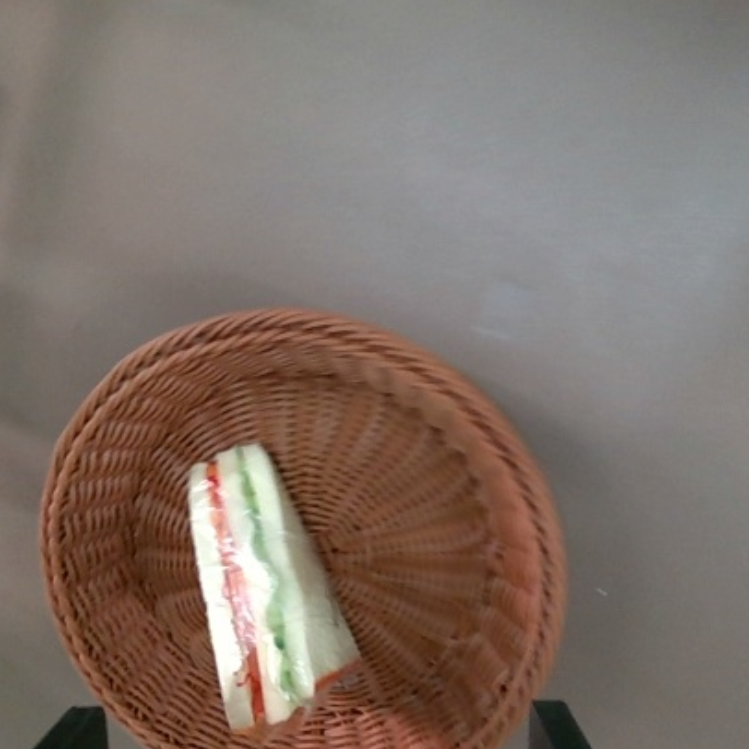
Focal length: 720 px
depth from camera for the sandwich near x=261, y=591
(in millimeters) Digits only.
358

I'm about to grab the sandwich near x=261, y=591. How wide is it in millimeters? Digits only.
70

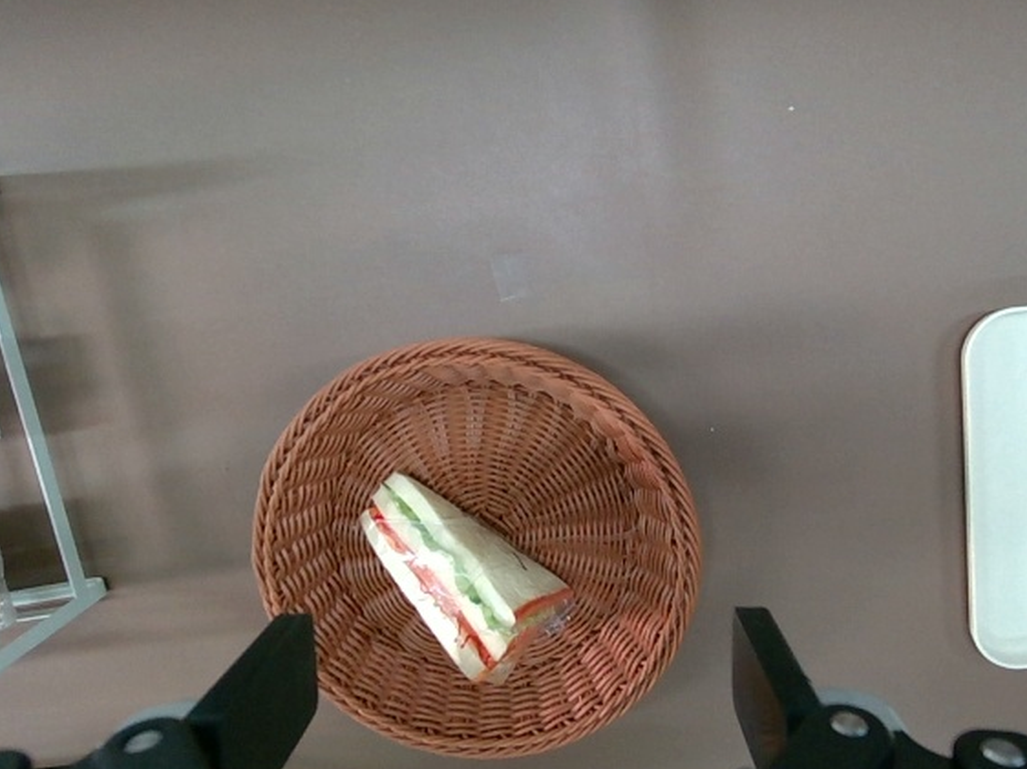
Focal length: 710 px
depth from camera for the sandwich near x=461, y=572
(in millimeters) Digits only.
424

